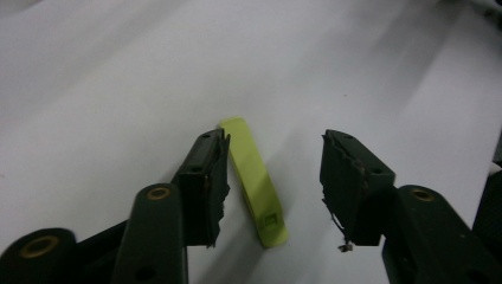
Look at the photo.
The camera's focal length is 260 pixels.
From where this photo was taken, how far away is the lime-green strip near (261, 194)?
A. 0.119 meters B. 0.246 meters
A
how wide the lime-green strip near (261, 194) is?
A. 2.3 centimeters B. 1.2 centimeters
B
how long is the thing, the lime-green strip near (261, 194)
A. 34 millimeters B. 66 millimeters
B
